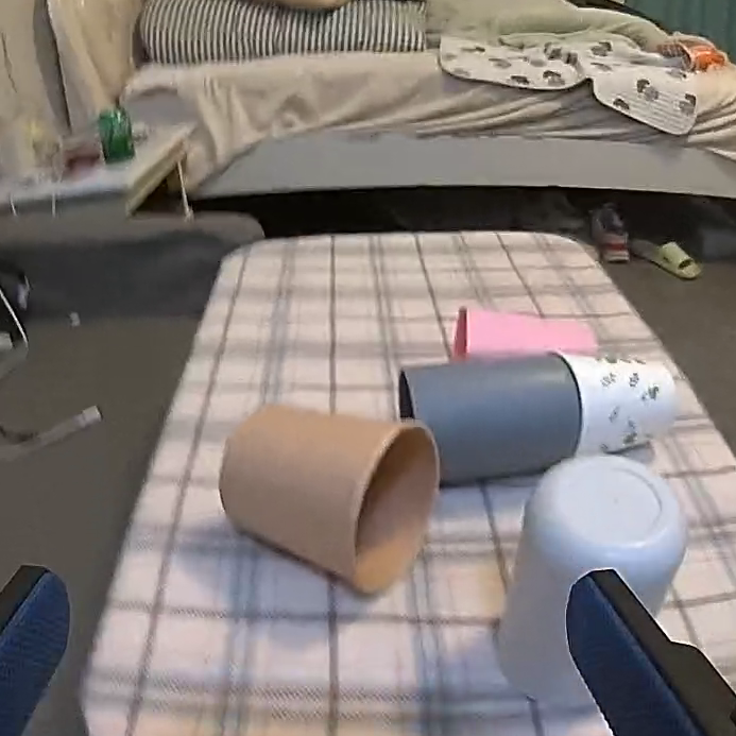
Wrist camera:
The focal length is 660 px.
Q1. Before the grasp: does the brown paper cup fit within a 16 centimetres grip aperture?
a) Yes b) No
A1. a

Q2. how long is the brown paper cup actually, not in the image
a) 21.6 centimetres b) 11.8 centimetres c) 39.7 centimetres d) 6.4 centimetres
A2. b

